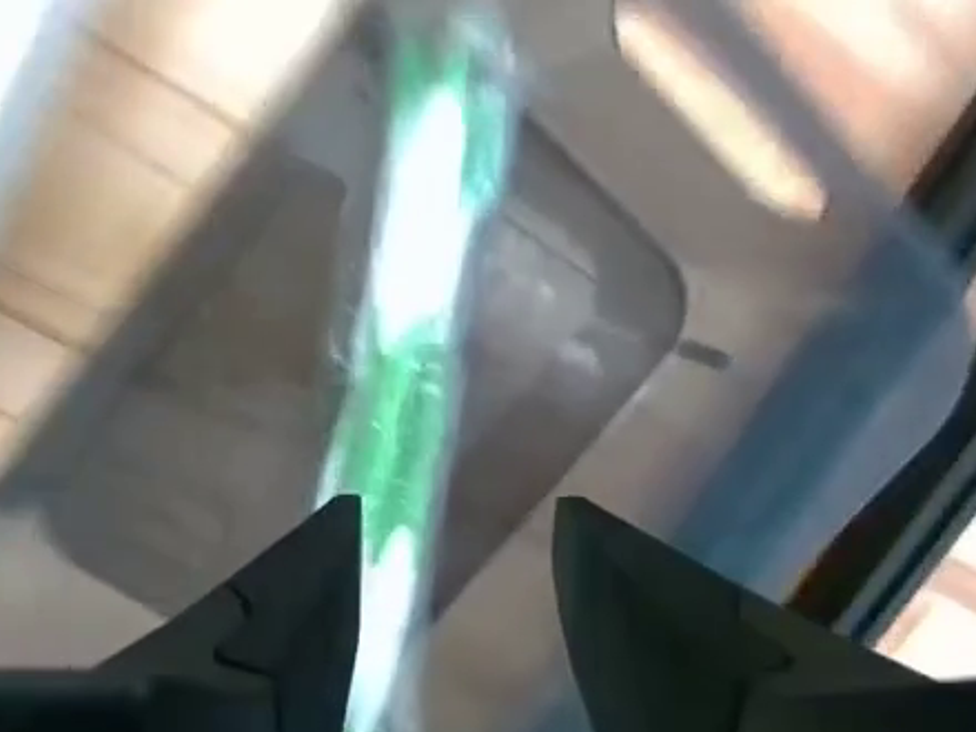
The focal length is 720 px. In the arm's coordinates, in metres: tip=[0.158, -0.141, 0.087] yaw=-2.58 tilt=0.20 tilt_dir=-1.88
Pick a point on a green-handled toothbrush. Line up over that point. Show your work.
Green-handled toothbrush: at (409, 333)
Where the gripper would land: (383, 400)
Gap right in the image: about 0.007 m
Gap up in the image: about 0.017 m
Image right, in the arm's axes = (cos(yaw), sin(yaw)) = (cos(-2.58), sin(-2.58)) = (-0.846, -0.533)
Image up, in the arm's axes = (-sin(yaw), cos(yaw)) = (0.533, -0.846)
Move = gap right * image right + gap up * image up = 0.007 * (-0.846, -0.533) + 0.017 * (0.533, -0.846) = (0.003, -0.018) m
Target = tip + move = (0.158, -0.141) + (0.003, -0.018) = (0.161, -0.159) m
Length of the move = sqrt(0.003^2 + (-0.018)^2) = 0.018 m
Lined up before the move (within 0.02 m)? 0.018 < 0.02, so yes
